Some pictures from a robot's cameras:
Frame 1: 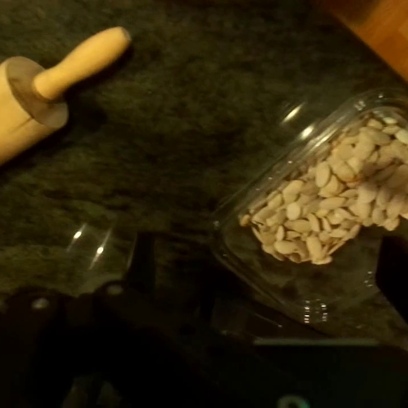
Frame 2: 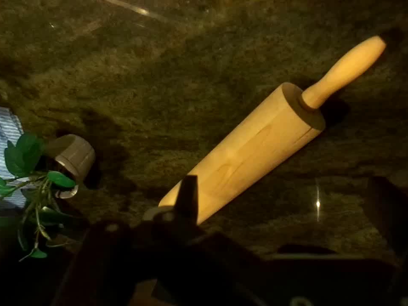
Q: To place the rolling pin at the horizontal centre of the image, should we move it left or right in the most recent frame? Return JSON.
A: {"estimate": "left"}
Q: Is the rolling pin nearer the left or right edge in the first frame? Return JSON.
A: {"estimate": "left"}
